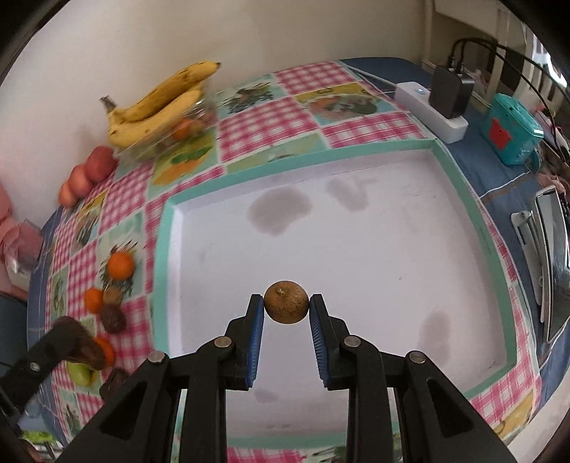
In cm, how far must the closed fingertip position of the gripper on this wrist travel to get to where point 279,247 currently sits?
6.7

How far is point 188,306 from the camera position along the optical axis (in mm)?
182

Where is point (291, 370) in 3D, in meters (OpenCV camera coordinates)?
(0.006, 0.094, 0.146)

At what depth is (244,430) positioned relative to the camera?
13.1 centimetres

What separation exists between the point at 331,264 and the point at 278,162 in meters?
0.101

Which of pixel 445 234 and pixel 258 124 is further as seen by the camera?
pixel 258 124

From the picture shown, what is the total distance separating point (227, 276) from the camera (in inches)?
7.32

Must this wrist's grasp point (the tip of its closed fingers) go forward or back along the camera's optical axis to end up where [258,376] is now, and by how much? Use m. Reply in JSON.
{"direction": "forward", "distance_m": 0.019}

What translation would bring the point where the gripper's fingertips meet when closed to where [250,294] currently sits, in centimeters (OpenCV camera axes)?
(-2.9, 0.4, 4.6)

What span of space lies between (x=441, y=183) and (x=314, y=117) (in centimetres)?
16.8

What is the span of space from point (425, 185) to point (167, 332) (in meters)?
0.278

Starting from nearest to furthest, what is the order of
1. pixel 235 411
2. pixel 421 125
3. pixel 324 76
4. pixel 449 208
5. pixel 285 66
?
pixel 235 411
pixel 449 208
pixel 421 125
pixel 324 76
pixel 285 66

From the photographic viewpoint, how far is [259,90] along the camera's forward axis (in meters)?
0.312

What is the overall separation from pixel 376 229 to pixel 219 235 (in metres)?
0.143

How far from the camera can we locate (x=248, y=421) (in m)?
0.133

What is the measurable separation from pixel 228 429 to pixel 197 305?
0.385 feet

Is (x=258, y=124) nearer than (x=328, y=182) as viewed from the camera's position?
No

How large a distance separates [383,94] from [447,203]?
0.692ft

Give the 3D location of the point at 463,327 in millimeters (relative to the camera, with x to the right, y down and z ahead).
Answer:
(148, 68, 125)

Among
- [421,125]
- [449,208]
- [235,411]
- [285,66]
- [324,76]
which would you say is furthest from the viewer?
[285,66]

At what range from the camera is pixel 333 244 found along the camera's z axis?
6.98 inches

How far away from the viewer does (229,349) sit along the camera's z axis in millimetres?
67

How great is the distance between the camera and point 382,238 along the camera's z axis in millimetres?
170

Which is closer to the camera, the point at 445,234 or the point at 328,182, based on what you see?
the point at 445,234

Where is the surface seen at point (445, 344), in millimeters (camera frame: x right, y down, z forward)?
(128, 79, 125)

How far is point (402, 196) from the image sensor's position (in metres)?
0.181

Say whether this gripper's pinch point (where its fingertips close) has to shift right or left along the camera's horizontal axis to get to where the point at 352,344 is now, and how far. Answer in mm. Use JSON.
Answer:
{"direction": "right", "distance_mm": 22}
